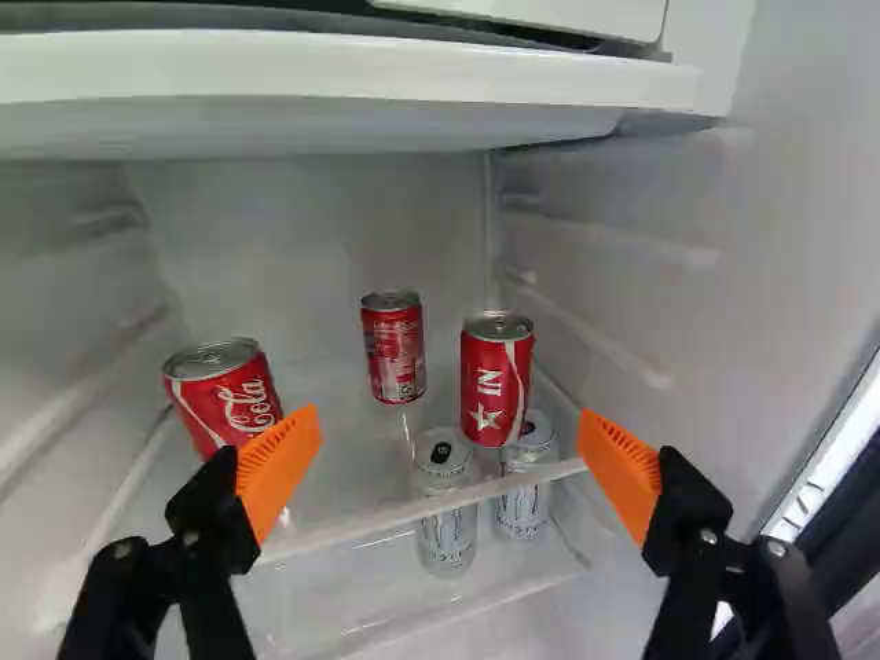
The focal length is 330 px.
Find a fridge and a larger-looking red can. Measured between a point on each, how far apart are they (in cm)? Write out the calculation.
Fridge: at (637, 172), depth ≈ 21.9 cm
Larger-looking red can: at (389, 312), depth ≈ 28.7 cm
Gap in the image plane ≈ 20.1 cm
Depth gap = 28.7 - 21.9 = 6.8 cm
Straight-line distance = √(gap in the image plane² + depth gap²) = √(20.1² + 6.8²) = 21.2 cm
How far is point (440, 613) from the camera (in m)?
0.326
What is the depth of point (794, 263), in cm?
15.0
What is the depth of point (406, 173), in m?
0.377
